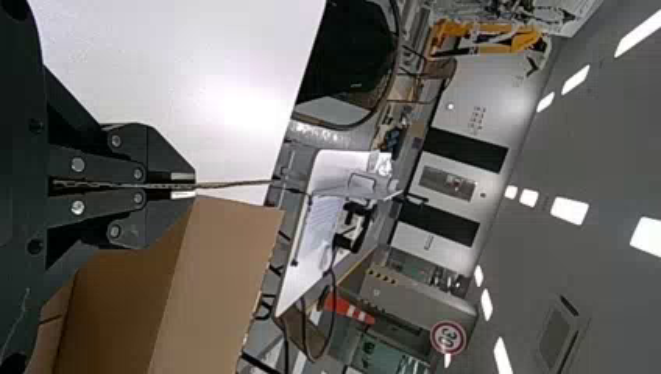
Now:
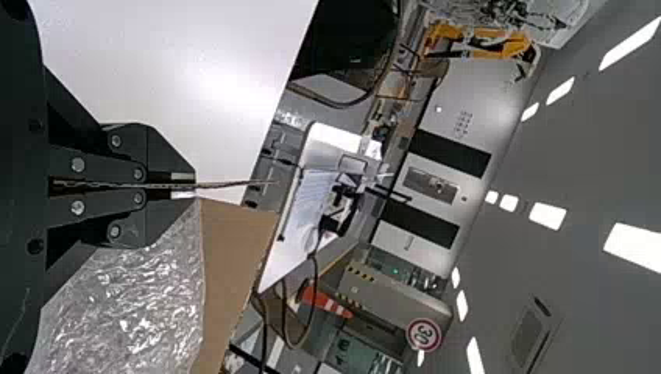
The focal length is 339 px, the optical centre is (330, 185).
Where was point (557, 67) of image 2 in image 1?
[570, 56]
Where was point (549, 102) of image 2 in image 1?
[564, 92]
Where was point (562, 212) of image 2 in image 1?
[584, 206]
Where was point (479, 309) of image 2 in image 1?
[504, 309]
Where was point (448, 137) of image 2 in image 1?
[462, 134]
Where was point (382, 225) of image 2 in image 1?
[400, 226]
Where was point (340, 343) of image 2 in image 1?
[365, 346]
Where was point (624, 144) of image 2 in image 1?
[646, 133]
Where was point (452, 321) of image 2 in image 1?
[478, 321]
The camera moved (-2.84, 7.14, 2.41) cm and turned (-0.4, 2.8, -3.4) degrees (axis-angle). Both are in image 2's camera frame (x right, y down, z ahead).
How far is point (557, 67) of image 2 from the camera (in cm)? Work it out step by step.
Same point in image 1: (570, 56)
Lens distortion: small
Without the rotation = (570, 56) rotated by (0.4, -2.8, 3.4) degrees = (553, 71)
Shift in x = 553 - 557 = -4 px, too small to triangulate
Estimated depth: about 744.0 cm
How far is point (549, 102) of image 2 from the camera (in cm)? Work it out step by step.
Same point in image 1: (564, 92)
Lens distortion: small
Without the rotation = (564, 92) rotated by (0.4, -2.8, 3.4) degrees = (546, 106)
Shift in y = 106 - 102 = 4 px, too small to triangulate
Estimated depth: about 695.8 cm
